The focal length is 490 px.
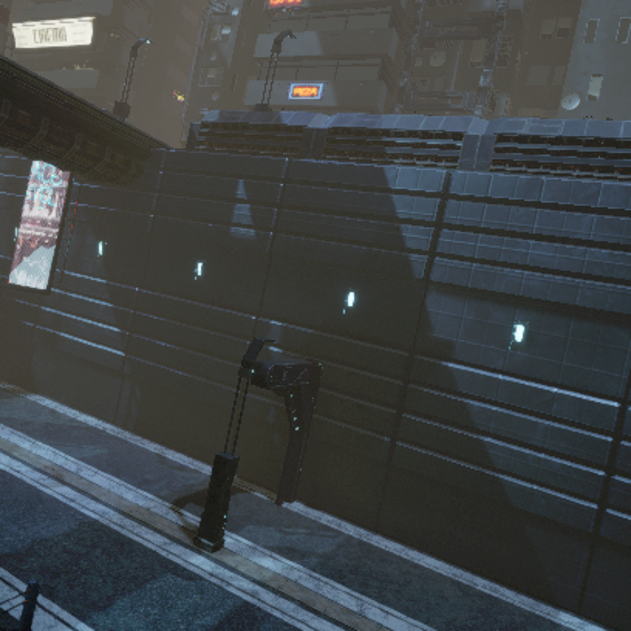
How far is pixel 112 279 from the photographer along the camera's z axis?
2231 cm

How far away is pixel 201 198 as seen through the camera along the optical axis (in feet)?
66.1

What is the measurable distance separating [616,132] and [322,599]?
49.5 ft

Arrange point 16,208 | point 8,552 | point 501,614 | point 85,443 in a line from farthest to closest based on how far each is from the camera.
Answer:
1. point 16,208
2. point 85,443
3. point 501,614
4. point 8,552

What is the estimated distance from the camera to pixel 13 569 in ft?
35.2

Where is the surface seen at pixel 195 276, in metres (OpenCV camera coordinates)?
(-4.82, -1.60, 20.00)

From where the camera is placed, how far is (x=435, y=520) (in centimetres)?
1534

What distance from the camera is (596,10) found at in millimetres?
25495

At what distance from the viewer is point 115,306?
21.5 m

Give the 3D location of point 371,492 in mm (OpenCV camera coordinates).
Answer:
(1862, 5796, 16266)

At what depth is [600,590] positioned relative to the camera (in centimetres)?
1334

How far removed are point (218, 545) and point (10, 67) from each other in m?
15.6

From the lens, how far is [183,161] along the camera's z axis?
67.0ft

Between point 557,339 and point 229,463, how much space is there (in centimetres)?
981

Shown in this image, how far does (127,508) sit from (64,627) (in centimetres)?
502

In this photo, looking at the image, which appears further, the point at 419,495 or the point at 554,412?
the point at 419,495

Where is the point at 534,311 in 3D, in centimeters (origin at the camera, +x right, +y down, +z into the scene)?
(646, -12, 1450)

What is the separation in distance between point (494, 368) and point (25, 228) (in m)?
22.0

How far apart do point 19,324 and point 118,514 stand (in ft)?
47.3

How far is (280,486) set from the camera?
1669cm

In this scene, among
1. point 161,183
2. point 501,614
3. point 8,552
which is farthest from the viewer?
point 161,183

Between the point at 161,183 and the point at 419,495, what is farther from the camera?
the point at 161,183
